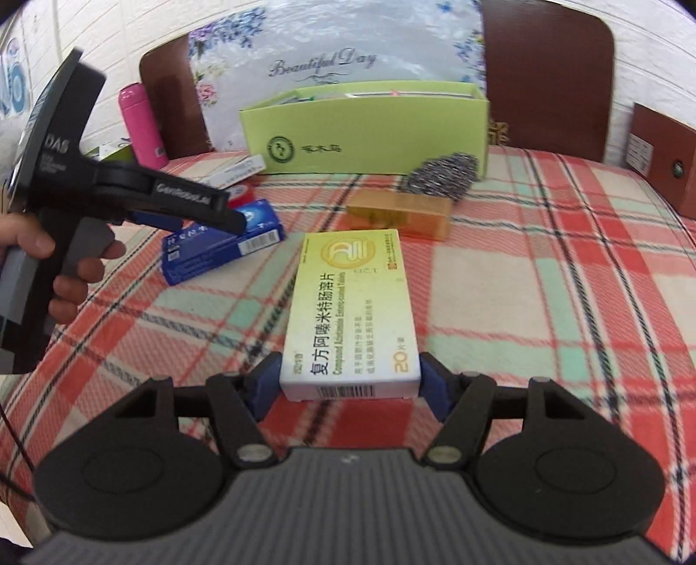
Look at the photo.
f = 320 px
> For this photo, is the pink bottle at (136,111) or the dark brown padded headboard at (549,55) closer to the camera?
The dark brown padded headboard
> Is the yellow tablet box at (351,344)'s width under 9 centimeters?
Yes
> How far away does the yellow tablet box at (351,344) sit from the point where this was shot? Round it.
14 centimeters
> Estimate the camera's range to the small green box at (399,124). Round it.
29 centimeters
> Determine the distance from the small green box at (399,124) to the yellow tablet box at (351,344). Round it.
25 centimeters
